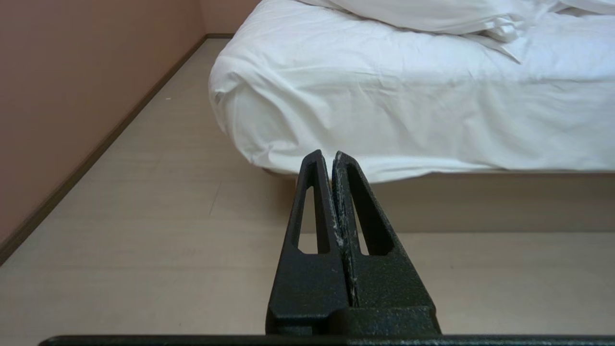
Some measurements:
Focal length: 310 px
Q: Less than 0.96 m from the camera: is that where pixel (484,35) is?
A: yes
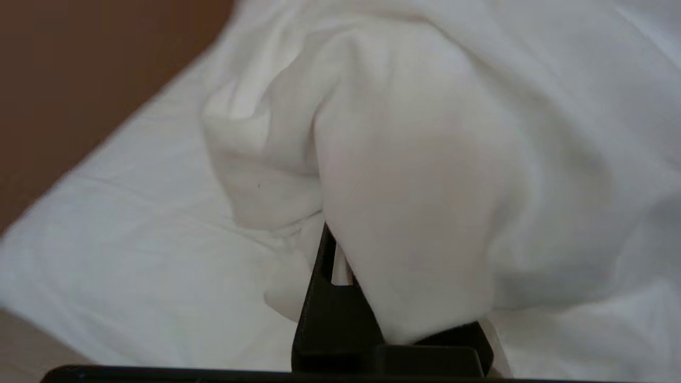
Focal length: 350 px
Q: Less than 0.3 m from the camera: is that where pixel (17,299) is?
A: no
